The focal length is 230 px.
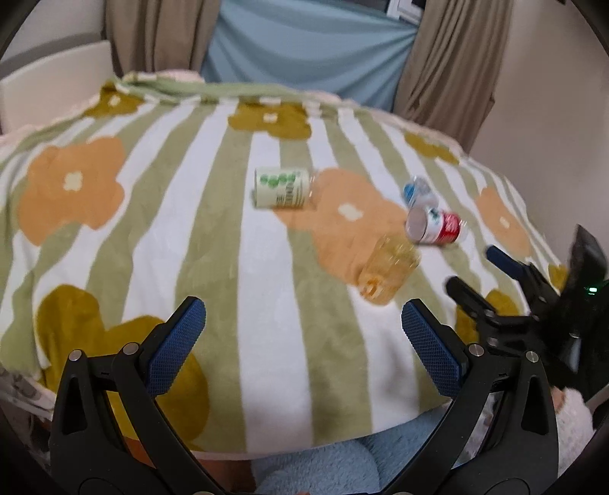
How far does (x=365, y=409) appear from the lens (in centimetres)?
19.5

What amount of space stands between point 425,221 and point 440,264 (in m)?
0.079

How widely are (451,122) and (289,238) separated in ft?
4.548

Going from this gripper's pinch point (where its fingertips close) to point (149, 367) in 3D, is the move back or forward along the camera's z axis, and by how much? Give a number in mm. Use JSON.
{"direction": "back", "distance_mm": 73}

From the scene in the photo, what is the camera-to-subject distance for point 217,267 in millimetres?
263

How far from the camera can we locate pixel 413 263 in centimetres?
24.7

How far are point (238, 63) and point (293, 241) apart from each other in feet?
3.570

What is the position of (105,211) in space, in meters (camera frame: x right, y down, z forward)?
(-0.314, -0.036, 0.276)

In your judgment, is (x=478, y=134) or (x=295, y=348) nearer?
(x=295, y=348)

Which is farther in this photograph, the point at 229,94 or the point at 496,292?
the point at 229,94

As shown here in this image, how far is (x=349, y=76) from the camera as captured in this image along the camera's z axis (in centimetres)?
103.4

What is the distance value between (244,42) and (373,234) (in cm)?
111.3

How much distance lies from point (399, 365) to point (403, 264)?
12.1 centimetres

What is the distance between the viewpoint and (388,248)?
10.26 inches

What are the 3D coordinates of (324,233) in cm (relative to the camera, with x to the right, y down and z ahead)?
(3.3, 0.0, 34.9)

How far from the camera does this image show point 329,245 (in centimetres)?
33.5

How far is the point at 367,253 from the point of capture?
1.116 ft

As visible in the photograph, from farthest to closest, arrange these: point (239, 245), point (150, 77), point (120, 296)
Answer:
1. point (150, 77)
2. point (239, 245)
3. point (120, 296)

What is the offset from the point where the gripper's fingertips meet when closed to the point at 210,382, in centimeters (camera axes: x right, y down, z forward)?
(-8.6, 10.5, 4.7)

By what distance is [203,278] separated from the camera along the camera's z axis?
0.811 ft

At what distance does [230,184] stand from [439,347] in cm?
38.6

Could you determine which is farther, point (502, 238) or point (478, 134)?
point (478, 134)

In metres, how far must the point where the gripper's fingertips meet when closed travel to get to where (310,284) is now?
0.152

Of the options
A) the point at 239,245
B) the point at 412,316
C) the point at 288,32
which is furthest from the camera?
the point at 288,32

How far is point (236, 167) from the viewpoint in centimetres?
42.8

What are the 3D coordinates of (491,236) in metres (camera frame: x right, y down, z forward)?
(0.498, 0.006, 0.471)

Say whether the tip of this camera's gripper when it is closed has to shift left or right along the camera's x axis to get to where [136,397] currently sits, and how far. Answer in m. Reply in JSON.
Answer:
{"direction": "left", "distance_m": 0.047}
